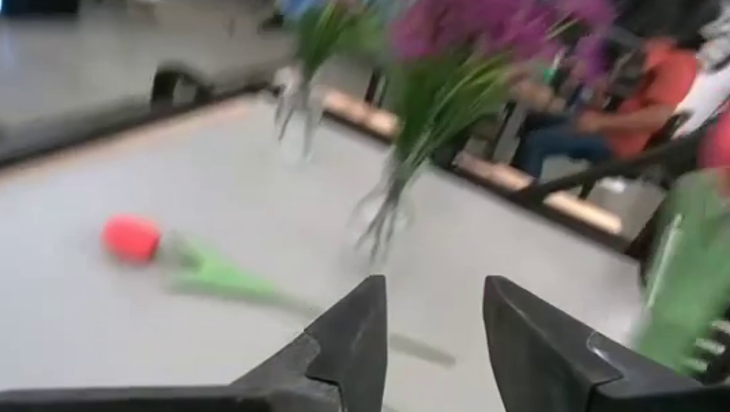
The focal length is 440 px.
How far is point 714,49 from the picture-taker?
0.393m

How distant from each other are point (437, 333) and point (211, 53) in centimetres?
398.8

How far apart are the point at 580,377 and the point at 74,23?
438.6 centimetres

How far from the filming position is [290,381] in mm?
59

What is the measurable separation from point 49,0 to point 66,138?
12.243 feet

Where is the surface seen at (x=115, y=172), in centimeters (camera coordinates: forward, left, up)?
(52.2, 28.3, 3.7)

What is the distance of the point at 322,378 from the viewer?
0.060 metres

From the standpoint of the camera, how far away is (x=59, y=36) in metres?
3.280

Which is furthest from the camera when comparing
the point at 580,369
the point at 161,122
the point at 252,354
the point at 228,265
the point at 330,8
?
the point at 161,122

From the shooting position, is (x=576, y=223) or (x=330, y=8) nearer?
(x=330, y=8)

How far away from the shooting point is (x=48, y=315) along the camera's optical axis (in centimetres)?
34.5

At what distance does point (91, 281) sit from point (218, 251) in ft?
0.366

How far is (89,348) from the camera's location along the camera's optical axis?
33.0 cm

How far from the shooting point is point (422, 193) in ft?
2.317

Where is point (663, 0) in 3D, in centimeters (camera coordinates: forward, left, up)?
(37.9, -26.7, 18.3)

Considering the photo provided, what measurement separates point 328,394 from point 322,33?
0.570 metres

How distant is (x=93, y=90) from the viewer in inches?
107.87

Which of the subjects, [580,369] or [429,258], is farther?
[429,258]

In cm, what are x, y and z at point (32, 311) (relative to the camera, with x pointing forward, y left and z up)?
(34.3, 24.9, -8.0)

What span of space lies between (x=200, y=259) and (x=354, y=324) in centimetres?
39.2

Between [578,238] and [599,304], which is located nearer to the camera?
[599,304]

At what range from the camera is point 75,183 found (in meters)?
0.485

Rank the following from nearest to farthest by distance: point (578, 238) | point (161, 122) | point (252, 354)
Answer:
point (252, 354)
point (161, 122)
point (578, 238)
